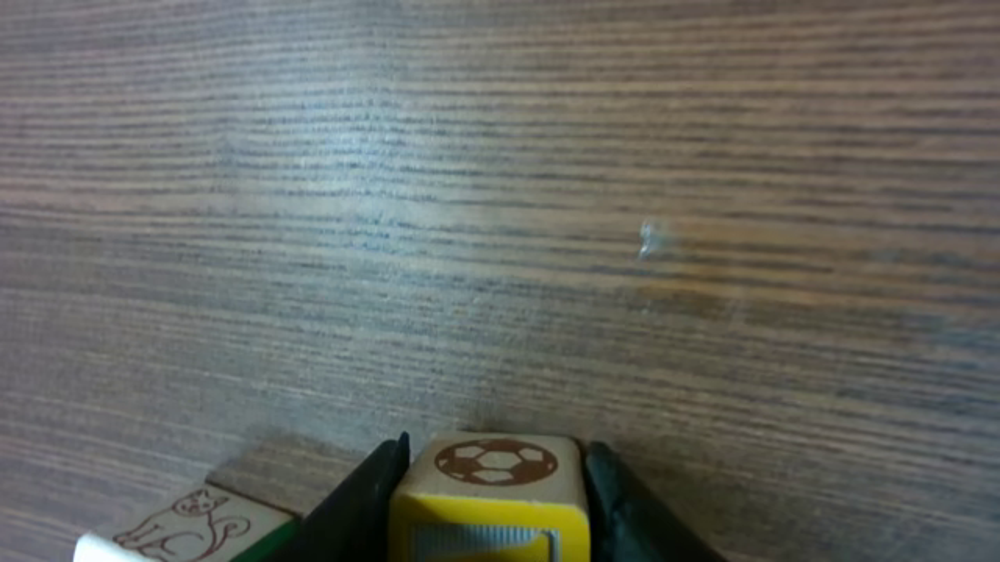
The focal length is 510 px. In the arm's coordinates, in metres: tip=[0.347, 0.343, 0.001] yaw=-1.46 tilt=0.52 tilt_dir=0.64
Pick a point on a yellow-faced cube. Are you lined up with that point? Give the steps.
Yellow-faced cube: pixel (488, 505)
Where the gripper would land: (493, 465)
Offset right in the picture ~ 0.005 m
Offset up in the picture ~ 0.000 m
Picture right, in the arm's axes = (cos(yaw), sin(yaw)) = (cos(-1.46), sin(-1.46)) = (0.111, -0.994)
Picture up, in the arm's axes = (-sin(yaw), cos(yaw)) = (0.994, 0.111)
Move = offset right * picture right + offset up * picture up = 0.005 * (0.111, -0.994) + 0.000 * (0.994, 0.111) = (0.001, -0.005) m
Target = tip + move = (0.347, 0.343) + (0.001, -0.005) = (0.348, 0.338) m
Distance to move = sqrt(0.001**2 + (-0.005)**2) = 0.005 m
Lined up (within 0.02 m)? 0.005 < 0.02, so yes
